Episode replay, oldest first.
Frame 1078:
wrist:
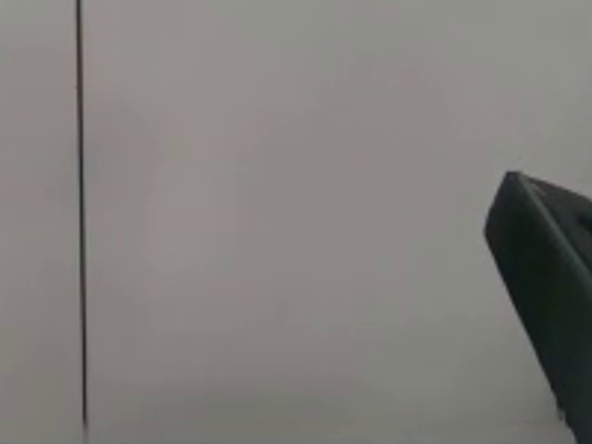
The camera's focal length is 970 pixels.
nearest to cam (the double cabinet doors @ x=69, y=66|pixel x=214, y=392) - The double cabinet doors @ x=69, y=66.
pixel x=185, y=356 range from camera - 0.713m.
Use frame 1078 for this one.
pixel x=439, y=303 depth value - 0.715m.
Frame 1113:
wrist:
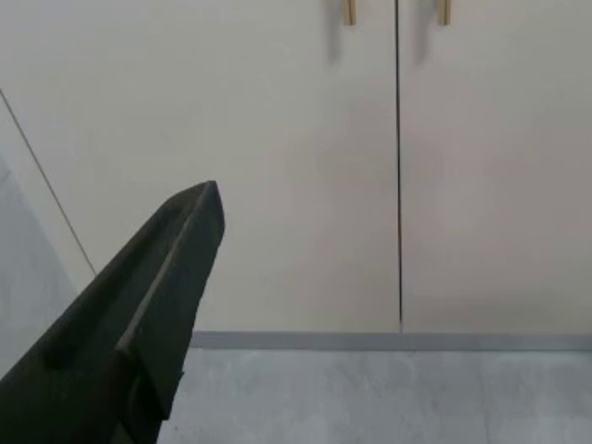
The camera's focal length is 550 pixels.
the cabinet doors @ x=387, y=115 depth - 0.553m.
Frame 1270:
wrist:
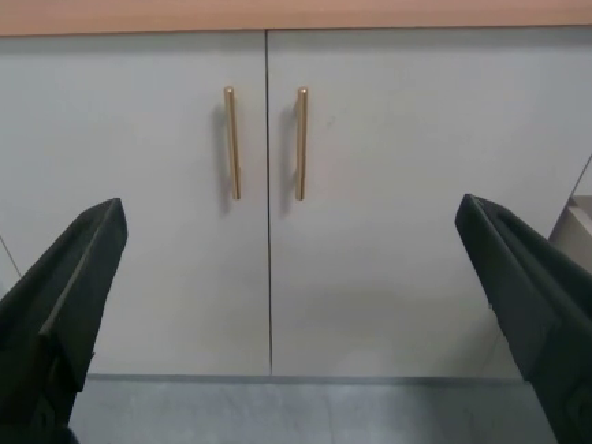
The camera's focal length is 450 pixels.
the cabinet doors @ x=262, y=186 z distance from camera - 0.592m.
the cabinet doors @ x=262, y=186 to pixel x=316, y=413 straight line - 0.566m.
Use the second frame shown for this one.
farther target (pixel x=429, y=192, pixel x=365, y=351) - Pixel x=365, y=351.
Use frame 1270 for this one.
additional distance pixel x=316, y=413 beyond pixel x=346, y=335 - 0.122m.
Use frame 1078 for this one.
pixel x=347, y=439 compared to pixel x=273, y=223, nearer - Pixel x=273, y=223.
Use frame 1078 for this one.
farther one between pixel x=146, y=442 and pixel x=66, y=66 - Pixel x=146, y=442.
